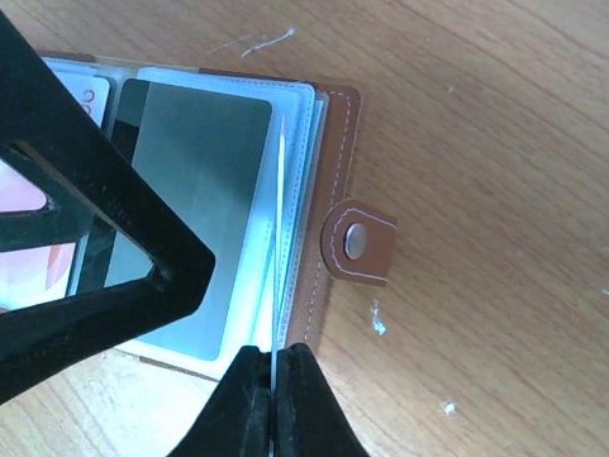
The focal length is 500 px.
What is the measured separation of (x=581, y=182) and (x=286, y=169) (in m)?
0.09

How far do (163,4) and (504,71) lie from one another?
12.3cm

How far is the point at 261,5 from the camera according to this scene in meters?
0.17

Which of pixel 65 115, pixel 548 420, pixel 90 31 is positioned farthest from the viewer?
pixel 90 31

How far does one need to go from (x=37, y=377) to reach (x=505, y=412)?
132mm

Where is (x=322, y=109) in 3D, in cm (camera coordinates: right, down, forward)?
(0.6, -4.0, 16.3)

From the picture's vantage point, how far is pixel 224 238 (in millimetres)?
159

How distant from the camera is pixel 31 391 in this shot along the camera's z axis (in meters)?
0.18

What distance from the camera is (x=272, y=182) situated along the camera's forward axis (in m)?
0.16

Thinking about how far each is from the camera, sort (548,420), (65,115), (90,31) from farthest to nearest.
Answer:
(90,31), (548,420), (65,115)

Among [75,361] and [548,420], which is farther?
[548,420]

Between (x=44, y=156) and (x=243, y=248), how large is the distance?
0.306 ft

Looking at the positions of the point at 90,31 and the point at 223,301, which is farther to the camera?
the point at 90,31

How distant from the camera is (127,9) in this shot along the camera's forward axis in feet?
0.59

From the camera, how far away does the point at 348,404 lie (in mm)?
163

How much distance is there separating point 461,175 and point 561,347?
0.192 ft

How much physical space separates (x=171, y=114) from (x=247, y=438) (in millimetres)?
123

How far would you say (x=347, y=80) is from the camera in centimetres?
16.7

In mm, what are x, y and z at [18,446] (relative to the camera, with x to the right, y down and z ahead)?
(-106, 81, 180)

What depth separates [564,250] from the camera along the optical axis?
154mm

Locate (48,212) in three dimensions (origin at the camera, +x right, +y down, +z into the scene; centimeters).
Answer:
(-7.7, -0.5, 14.5)

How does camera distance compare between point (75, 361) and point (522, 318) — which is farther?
point (522, 318)

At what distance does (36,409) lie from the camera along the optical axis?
0.18 m
